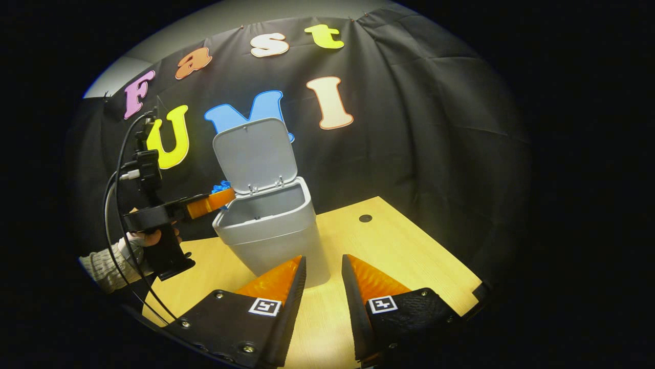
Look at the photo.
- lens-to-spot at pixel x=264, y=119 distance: 34.3 centimeters.
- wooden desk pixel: x=389, y=245
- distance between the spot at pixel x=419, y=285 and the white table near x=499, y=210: No white table in this image.
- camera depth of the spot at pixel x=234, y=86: 50.5 centimeters.
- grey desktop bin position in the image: x=271, y=230
